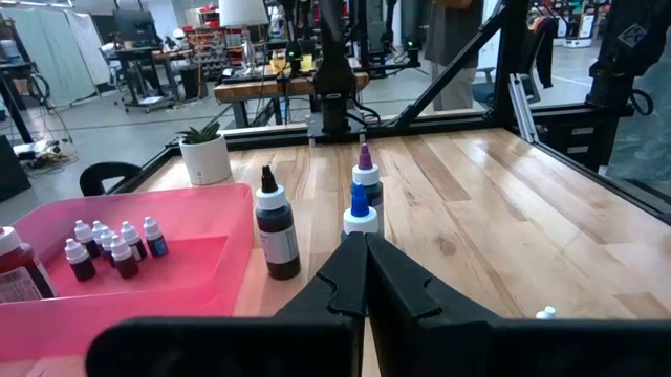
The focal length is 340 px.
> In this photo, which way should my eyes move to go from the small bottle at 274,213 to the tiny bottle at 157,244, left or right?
Left
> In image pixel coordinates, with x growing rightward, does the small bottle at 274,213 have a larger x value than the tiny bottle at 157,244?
Yes
